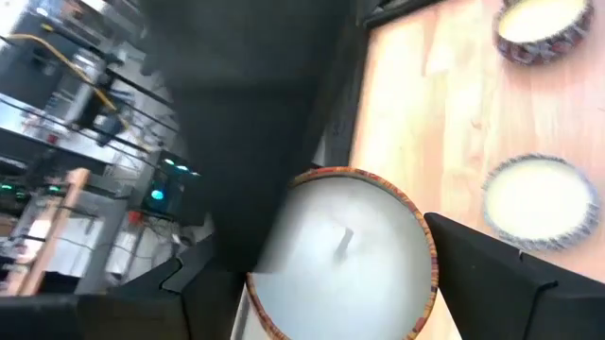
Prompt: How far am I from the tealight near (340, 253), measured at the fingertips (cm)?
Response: The tealight near (340, 253) is 1.5 centimetres away.

